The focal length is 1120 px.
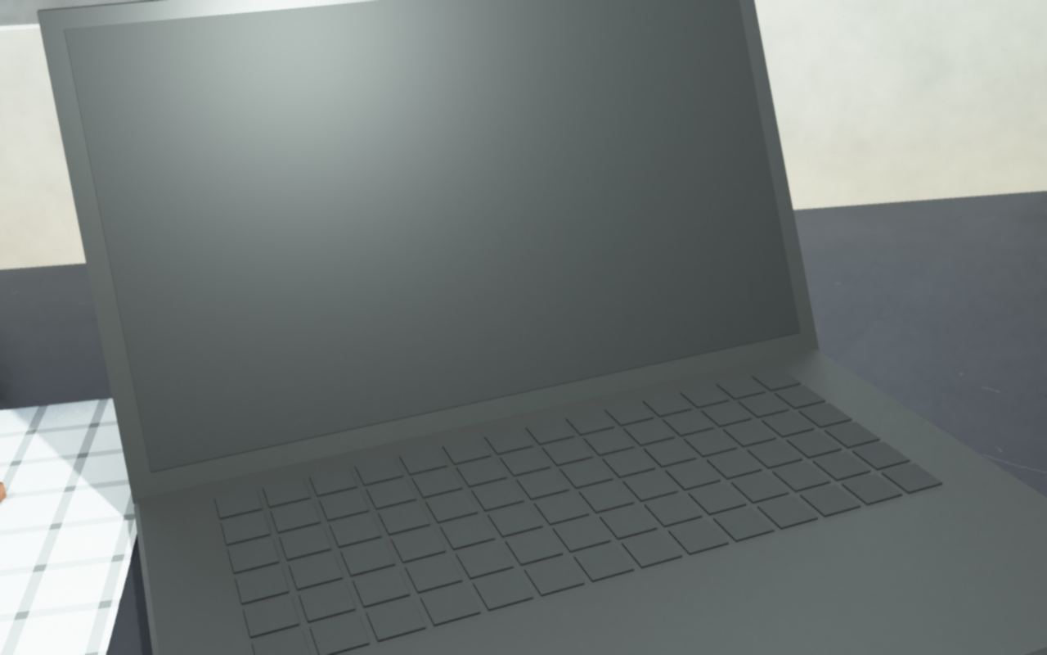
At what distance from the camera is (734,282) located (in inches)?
21.10

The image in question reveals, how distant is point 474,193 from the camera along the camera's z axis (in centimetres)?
49.6

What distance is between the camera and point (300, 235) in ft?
1.547

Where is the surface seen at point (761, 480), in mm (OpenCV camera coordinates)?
(93, 60, 439)

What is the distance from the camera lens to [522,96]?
0.506 meters

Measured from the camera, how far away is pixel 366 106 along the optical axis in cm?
48.3

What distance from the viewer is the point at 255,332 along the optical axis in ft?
1.522

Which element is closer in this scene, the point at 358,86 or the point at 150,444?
the point at 150,444

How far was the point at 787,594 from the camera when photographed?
0.375 m

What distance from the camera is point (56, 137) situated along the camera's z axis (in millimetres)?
809

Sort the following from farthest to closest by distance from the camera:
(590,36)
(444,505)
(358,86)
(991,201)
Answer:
(991,201), (590,36), (358,86), (444,505)

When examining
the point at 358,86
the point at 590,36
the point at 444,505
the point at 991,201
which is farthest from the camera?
the point at 991,201

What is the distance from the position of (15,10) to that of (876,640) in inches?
76.19

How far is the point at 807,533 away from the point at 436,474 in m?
0.147

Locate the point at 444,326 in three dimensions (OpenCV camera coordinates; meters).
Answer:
(-0.035, -0.001, 0.490)

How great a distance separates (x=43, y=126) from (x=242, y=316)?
436 mm

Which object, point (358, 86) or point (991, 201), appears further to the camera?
point (991, 201)

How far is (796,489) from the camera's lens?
1.418 feet

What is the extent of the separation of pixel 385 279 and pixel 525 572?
152mm

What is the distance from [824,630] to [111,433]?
1.104ft

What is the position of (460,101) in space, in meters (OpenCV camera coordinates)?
(-0.028, -0.101, 0.496)

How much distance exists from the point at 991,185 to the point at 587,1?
52.7cm

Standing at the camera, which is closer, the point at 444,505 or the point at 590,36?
the point at 444,505
